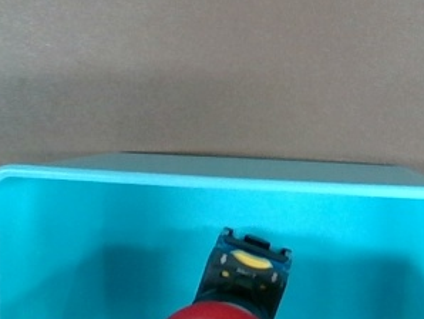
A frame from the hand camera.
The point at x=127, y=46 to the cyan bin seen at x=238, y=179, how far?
The distance from the point at x=127, y=46 to the cyan bin seen at x=238, y=179 is 9.1 centimetres.
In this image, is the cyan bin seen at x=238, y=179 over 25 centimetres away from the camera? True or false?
False
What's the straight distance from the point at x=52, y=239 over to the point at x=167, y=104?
Taking depth into account, the point at x=52, y=239 and the point at x=167, y=104 are 6.7 centimetres apart.
